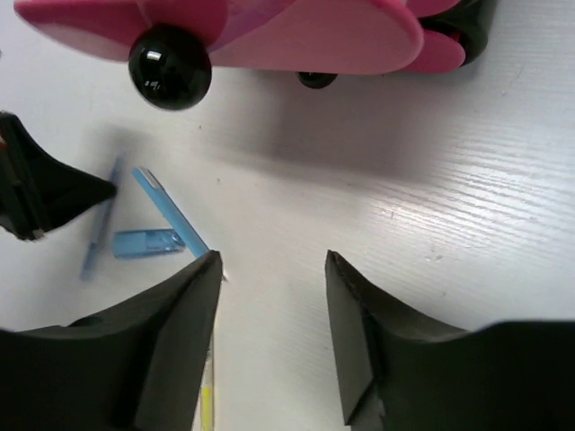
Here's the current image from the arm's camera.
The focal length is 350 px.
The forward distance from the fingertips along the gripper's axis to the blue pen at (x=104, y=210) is 16.1 cm.
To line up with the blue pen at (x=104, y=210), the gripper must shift left.
